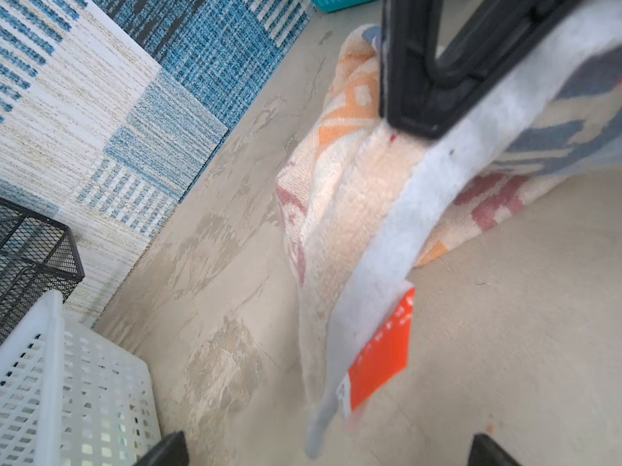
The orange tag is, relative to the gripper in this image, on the right.
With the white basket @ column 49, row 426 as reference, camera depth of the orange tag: closer.
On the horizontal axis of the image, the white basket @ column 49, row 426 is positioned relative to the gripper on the left.
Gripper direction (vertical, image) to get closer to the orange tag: up.
